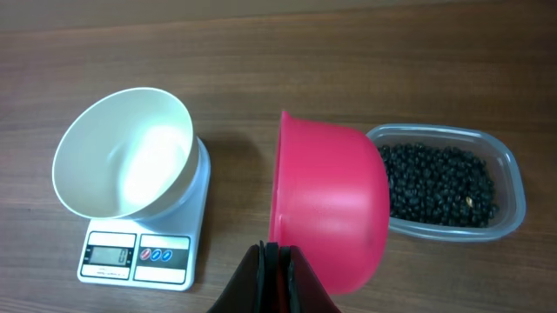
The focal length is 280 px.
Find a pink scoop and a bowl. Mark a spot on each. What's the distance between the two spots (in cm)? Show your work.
Pink scoop: pixel (329, 209), depth ≈ 10.7 cm
Bowl: pixel (124, 164), depth ≈ 38.1 cm
Difference in the image plane ≈ 22.5 cm
Depth difference = 38.1 - 10.7 = 27.4 cm
Straight-line distance = √(difference in the image plane² + depth difference²) = √(22.5² + 27.4²) = 35.5 cm
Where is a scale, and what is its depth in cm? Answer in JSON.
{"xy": [140, 252], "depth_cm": 34.8}
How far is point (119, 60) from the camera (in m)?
0.531
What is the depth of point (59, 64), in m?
0.549
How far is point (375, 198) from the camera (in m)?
0.112
